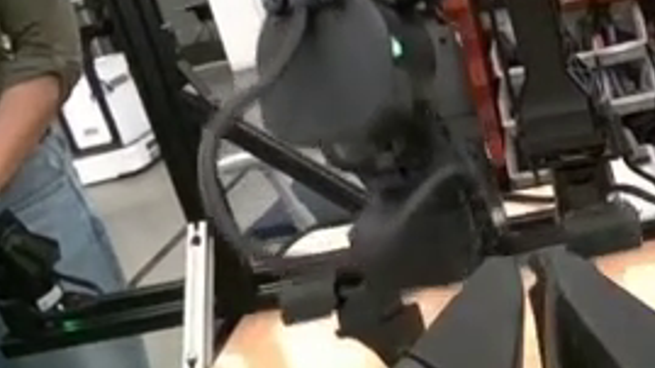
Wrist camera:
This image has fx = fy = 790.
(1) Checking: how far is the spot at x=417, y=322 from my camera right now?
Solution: about 413 millimeters
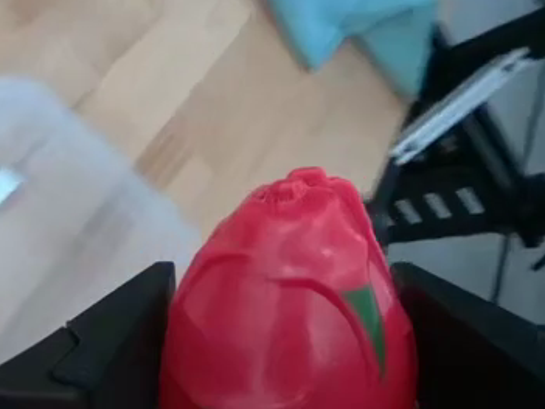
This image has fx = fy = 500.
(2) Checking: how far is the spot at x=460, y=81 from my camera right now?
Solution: about 506 millimeters
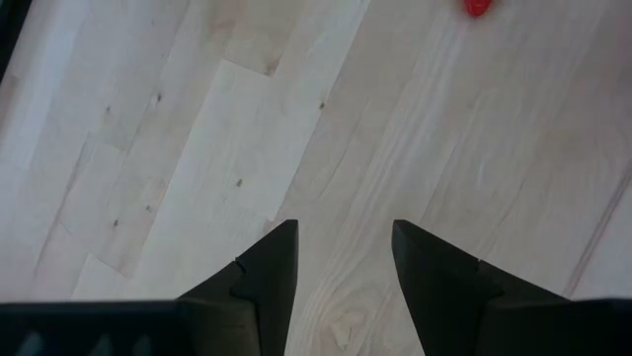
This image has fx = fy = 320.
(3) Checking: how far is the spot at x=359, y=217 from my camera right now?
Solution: about 223 millimeters
